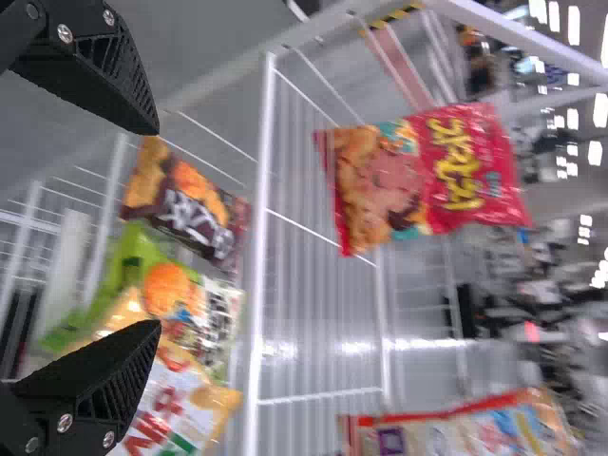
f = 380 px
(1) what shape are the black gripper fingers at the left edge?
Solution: they're wedge-shaped, narrowing to a blunt tip.
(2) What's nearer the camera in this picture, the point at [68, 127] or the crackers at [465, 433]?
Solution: the crackers at [465, 433]
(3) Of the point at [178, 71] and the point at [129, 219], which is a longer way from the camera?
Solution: the point at [178, 71]
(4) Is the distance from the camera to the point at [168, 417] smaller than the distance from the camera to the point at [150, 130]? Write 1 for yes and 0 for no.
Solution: 0
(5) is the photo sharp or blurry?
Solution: it's fairly blurry, especially on the bags and the background.
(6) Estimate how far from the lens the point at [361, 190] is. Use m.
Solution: 0.445 m
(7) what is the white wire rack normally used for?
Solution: it's used for holding and displaying packaged goods like these bags.
